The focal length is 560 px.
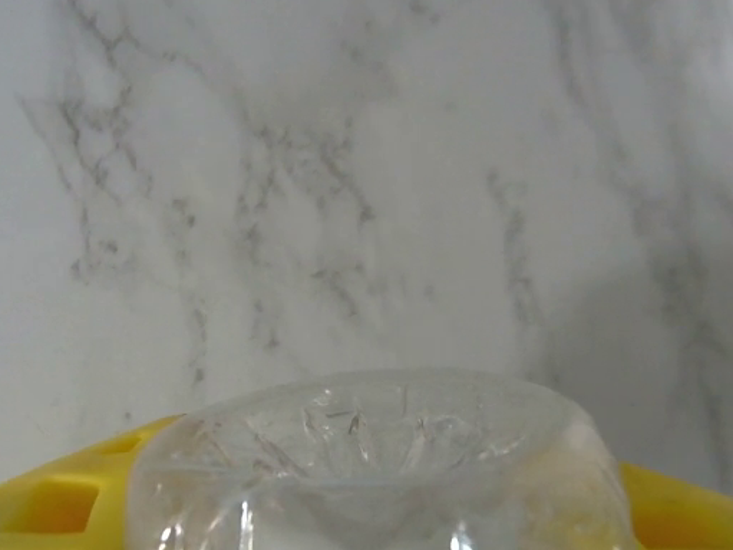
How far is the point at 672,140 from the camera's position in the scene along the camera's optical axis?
330 millimetres

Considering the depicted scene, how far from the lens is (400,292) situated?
19.2cm

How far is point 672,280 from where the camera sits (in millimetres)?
305

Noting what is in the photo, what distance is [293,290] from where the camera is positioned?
0.168m

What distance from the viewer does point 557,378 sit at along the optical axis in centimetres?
23.4

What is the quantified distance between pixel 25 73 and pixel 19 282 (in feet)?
0.166

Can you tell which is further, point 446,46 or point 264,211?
point 446,46

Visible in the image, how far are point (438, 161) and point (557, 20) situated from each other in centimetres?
12.4

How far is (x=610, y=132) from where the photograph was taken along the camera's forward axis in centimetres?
29.1

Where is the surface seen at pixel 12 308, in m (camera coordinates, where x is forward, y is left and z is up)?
(0.125, 0.080, -0.007)

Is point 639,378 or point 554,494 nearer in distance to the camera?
point 554,494

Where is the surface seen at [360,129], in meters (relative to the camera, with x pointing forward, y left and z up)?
(0.193, 0.002, 0.049)

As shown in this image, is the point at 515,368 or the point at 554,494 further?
the point at 515,368

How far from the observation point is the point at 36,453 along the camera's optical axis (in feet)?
0.404

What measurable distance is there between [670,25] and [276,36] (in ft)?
0.961

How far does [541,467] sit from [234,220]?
0.112m

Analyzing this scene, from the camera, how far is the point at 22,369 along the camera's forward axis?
0.407 feet

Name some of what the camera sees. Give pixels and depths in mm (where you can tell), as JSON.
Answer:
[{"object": "marbled bench", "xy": [339, 162], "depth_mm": 186}, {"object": "clear bottle", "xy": [380, 450]}]
